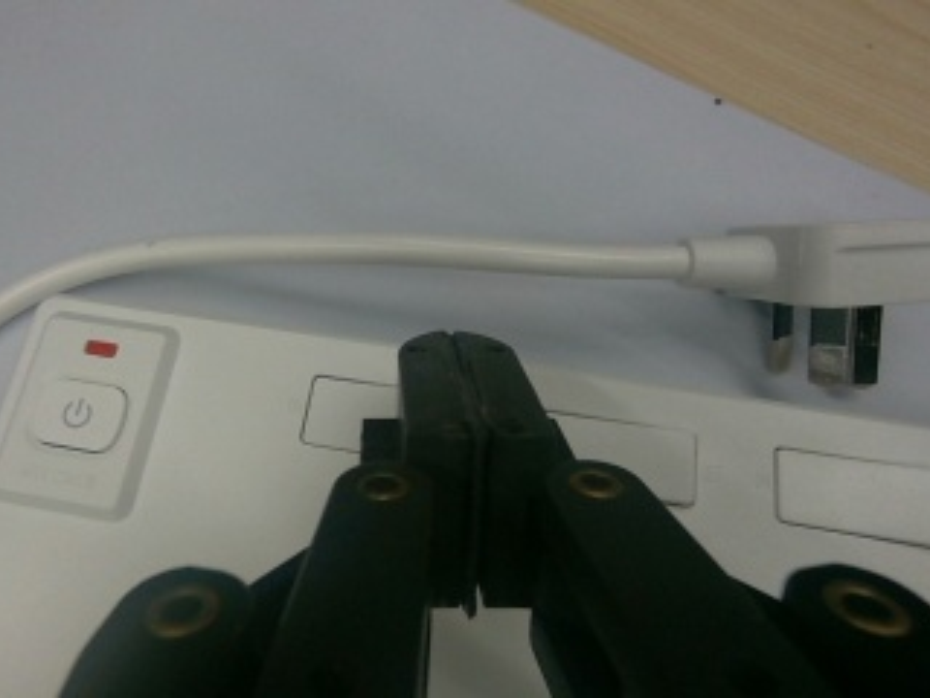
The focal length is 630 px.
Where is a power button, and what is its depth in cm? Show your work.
Position in the image: (79, 408)
Edge pixels: (37, 408), (123, 423)
Size in the image = √((123 − 37)² + (423 − 408)²) = 87 px
Physical size ≈ 1.8 cm
Distance from the camera = focal length × physical size ÷ size in the image = 630 × 1.8 ÷ 87 = 13.0 cm
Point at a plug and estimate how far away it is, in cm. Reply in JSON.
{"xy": [855, 269], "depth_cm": 11.8}
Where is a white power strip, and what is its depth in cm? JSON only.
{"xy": [178, 431], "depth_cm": 12.3}
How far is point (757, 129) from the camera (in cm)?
17.1
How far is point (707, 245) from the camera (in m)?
0.129
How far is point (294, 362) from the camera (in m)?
0.127
